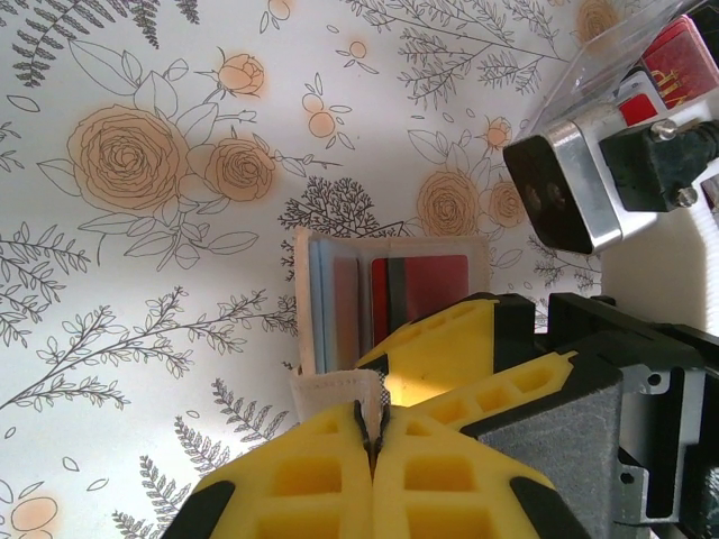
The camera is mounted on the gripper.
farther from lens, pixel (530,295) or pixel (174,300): pixel (530,295)
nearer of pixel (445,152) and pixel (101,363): pixel (101,363)
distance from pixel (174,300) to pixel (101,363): 34 mm
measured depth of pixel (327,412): 87 mm
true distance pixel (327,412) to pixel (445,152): 174 mm
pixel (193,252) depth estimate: 173 mm
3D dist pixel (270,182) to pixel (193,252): 43 mm
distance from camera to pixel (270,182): 187 mm
